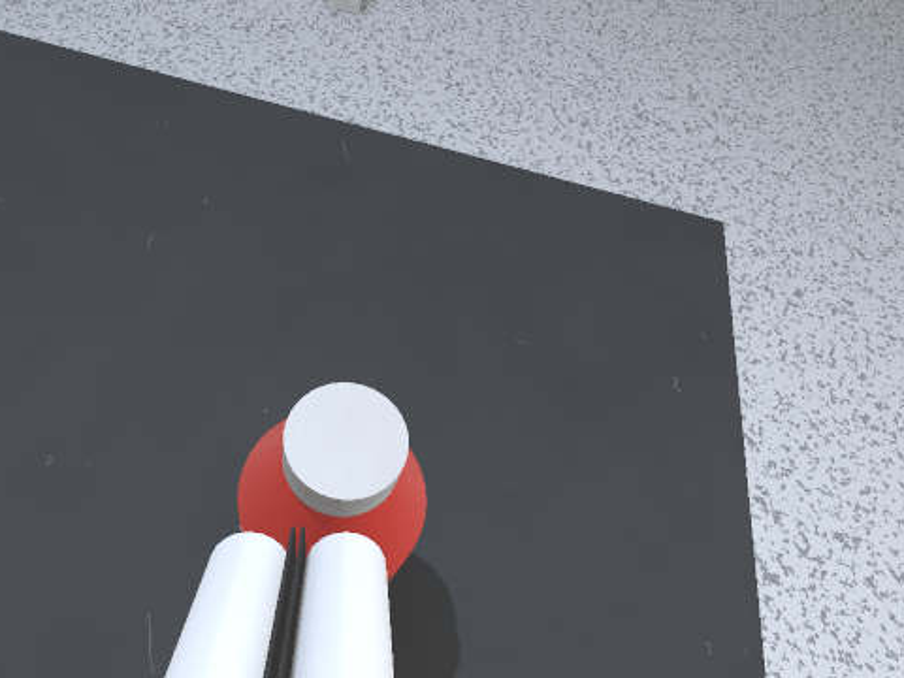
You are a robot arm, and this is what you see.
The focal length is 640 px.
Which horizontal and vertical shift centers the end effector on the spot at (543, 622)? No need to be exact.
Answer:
Right by 86 millimeters, then down by 112 millimeters
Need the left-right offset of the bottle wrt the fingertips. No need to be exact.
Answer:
Right by 5 millimeters
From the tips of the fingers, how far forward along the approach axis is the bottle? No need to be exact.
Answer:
36 millimeters
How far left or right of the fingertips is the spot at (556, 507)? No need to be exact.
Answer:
Right by 99 millimeters
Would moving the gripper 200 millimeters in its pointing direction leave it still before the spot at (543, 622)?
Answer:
Nope
